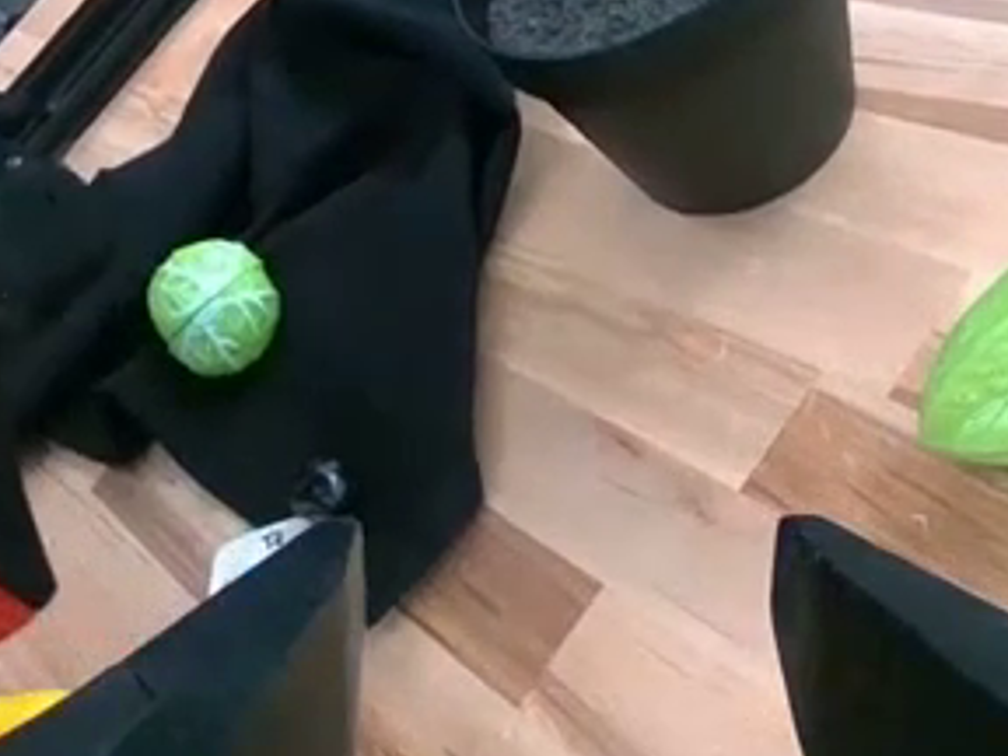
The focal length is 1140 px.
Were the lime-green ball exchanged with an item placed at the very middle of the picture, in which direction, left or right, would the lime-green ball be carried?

right

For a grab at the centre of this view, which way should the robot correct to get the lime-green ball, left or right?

left

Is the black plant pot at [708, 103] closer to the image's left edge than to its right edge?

no

